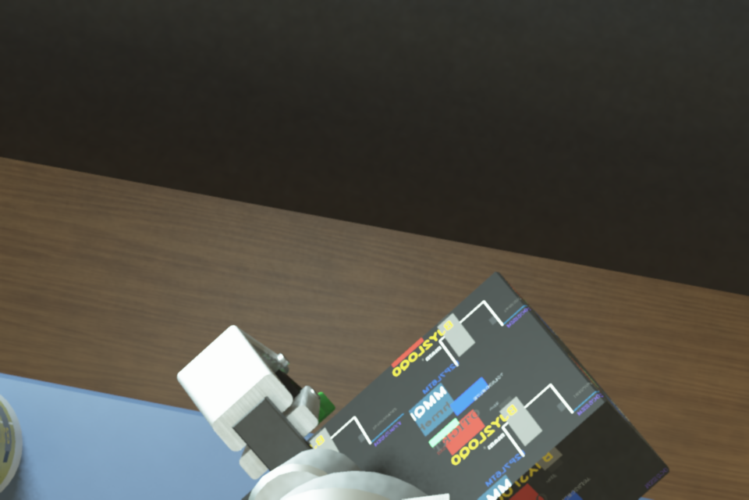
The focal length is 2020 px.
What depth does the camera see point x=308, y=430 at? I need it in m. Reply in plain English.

Around 0.61 meters.

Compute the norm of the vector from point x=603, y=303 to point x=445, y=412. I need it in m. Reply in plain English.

That's roughly 1.07 meters.

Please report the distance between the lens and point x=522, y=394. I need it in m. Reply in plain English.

0.67 meters, roughly.

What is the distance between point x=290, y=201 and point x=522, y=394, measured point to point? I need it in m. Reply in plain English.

About 1.04 meters apart.

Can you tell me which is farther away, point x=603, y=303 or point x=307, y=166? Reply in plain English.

Point x=603, y=303 is the more distant one.

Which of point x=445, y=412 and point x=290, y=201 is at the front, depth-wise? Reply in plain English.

Point x=445, y=412 is in front.

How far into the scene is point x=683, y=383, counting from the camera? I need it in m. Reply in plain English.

Close to 1.74 meters.

